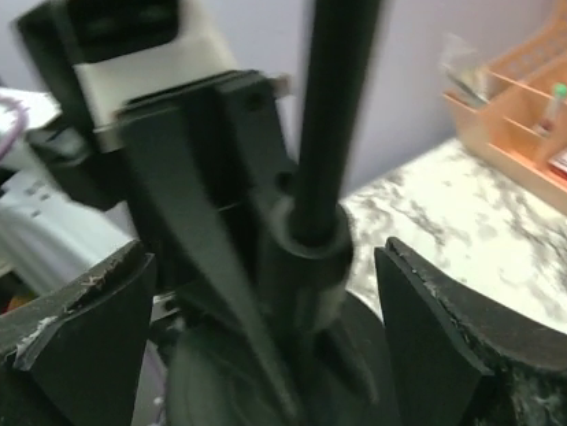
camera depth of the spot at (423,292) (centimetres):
10.2
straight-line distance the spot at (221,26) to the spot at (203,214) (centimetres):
55.4
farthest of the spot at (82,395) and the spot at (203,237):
spot at (203,237)
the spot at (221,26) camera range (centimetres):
68.3
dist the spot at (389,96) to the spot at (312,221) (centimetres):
69.4
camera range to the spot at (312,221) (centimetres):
11.5
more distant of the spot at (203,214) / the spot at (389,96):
spot at (389,96)
